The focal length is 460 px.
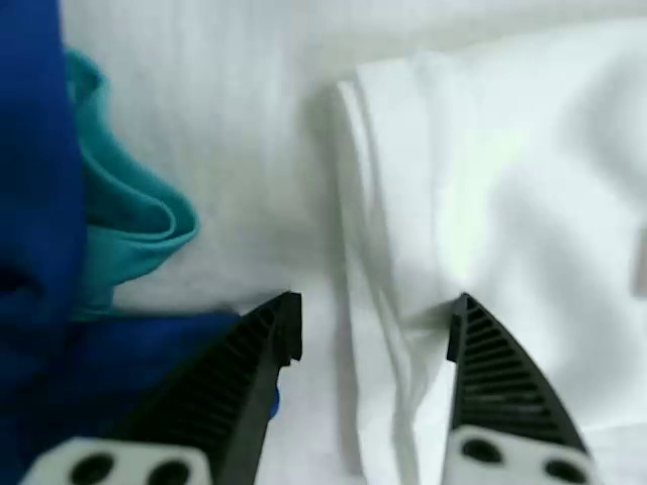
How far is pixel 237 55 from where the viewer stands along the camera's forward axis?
0.320ft

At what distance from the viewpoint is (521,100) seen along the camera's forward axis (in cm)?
10.5

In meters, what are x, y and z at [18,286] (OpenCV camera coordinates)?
(-0.052, 0.007, 0.078)

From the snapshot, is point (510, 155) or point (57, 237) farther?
point (510, 155)

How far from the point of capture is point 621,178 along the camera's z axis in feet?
0.36

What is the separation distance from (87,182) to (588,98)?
0.359 feet

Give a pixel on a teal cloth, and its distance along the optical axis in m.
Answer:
(131, 212), 0.097 m

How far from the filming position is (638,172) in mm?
109

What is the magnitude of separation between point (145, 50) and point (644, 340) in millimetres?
145

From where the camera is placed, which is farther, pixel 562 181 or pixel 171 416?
pixel 562 181

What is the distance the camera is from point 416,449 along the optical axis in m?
0.14

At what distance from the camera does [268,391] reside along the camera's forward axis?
105 mm

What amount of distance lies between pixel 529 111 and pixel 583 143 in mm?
16

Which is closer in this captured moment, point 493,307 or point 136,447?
point 136,447

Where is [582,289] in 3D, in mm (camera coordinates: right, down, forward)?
(69, 12, 122)

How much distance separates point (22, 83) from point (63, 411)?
6.3cm

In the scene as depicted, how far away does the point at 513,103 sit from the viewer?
10.5 centimetres

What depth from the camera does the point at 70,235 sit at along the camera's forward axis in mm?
82
